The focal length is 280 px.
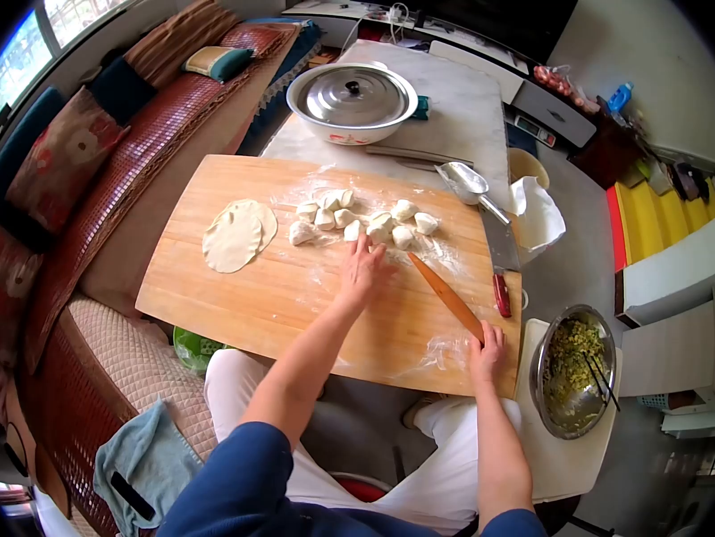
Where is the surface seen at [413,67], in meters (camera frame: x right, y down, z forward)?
(0.243, -0.888, 0.961)

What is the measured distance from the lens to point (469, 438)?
0.416 meters

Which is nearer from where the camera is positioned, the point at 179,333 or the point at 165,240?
the point at 165,240

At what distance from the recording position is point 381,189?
68.3cm

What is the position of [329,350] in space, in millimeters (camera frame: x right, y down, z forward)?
(-44, 126, 411)

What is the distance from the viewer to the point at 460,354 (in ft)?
1.775

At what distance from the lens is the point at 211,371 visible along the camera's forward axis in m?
0.456

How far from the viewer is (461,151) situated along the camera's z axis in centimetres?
77.0

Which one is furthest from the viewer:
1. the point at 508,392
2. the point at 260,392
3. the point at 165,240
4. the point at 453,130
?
the point at 453,130

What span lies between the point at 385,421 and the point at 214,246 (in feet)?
2.602

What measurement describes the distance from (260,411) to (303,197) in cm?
50.8

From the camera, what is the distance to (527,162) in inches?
39.81

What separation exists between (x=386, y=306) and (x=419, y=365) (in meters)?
0.140

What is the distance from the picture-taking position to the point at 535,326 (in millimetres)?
602

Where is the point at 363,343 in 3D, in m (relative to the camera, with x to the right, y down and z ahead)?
(0.011, 0.150, 0.537)

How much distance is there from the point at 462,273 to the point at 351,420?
25.53 inches

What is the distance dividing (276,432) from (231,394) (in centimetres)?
22.7

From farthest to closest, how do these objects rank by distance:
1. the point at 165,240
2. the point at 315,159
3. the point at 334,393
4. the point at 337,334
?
the point at 334,393, the point at 315,159, the point at 165,240, the point at 337,334

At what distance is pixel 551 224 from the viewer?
28.81 inches

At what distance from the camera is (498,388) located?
0.490 metres

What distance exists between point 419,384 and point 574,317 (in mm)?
441

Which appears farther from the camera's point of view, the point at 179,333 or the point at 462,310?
the point at 179,333

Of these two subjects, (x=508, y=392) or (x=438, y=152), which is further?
(x=438, y=152)
